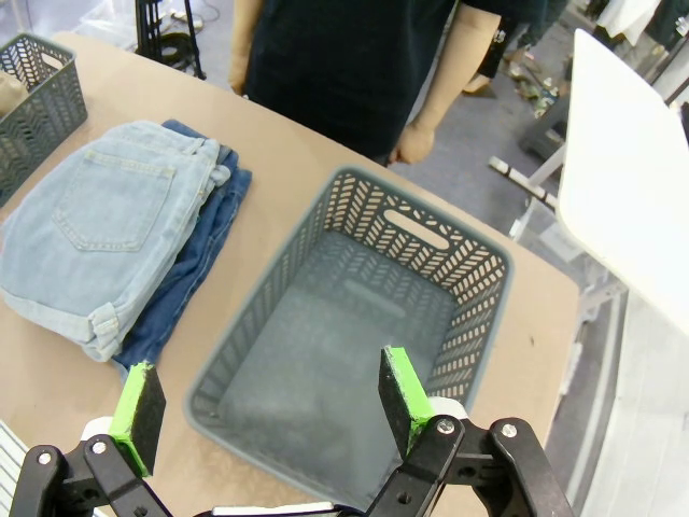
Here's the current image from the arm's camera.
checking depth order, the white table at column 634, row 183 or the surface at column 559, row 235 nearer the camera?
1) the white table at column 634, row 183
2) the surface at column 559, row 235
1)
